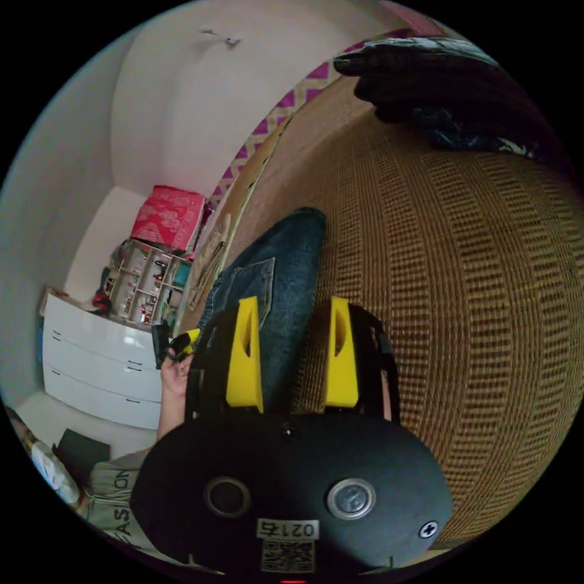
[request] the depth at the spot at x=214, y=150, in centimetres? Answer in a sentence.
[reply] In camera coordinates, the spot at x=214, y=150 has a depth of 165.3 cm.
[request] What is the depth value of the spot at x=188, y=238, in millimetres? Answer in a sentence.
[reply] The spot at x=188, y=238 appears at a camera distance of 2411 mm.
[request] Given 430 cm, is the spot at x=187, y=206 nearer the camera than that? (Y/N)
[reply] Y.
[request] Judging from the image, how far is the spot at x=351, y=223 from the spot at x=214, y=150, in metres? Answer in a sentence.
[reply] The straight-line distance between the spot at x=351, y=223 and the spot at x=214, y=150 is 2.449 m.
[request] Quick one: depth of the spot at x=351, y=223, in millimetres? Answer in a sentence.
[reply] The spot at x=351, y=223 is at a depth of 219 mm.
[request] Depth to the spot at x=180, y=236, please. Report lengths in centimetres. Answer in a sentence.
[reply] The spot at x=180, y=236 lies at roughly 235.0 cm from the camera.
